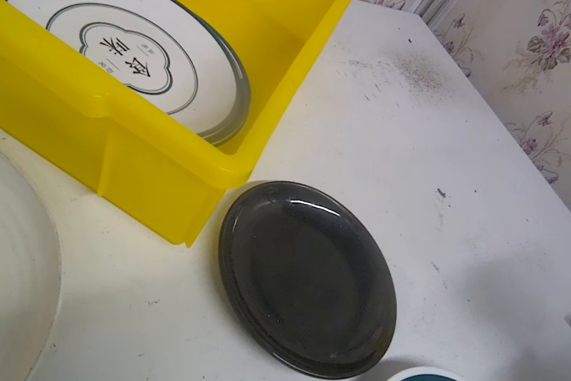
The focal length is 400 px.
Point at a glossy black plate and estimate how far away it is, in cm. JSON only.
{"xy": [306, 279], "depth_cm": 31.3}
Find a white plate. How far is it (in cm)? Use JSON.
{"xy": [120, 21], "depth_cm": 33.9}
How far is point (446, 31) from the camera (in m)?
0.780
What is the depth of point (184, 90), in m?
0.333
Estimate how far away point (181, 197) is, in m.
0.236
